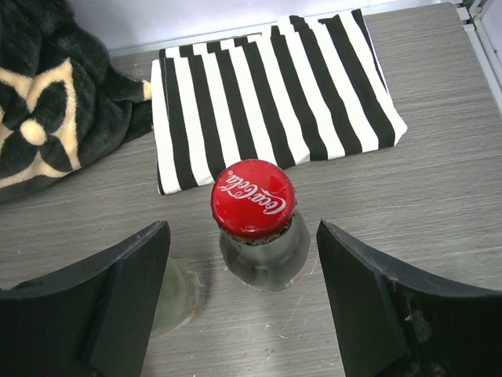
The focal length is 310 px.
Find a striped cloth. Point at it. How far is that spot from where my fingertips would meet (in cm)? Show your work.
Where the fingertips would meet: pixel (242, 229), depth ≈ 14.9 cm
Striped cloth: pixel (288, 96), depth ≈ 37.5 cm
Forward = object depth - fingertip depth = 37.5 - 14.9 = 22.6 cm
Right of the fingertips ≈ 5.3 cm
Down from the fingertips ≈ -13.4 cm
Straight-line distance = √(forward² + right² + down²) = √(22.6² + 5.3² + (-13.4)²) = 26.8 cm
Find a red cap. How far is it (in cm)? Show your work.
Location: (253, 192)
Opposite edges: (212, 192), (294, 206)
Span in the image = √((294 - 212)² + (206 - 192)²) = 83 px
Real span ≈ 2.6 cm
Distance = focal length · real span / span in the image = 310 · 2.6 / 83 = 9.7 cm
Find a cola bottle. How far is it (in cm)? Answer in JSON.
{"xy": [263, 236], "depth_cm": 9.4}
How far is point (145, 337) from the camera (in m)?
0.117
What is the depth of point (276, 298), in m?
0.314
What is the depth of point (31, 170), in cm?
31.4
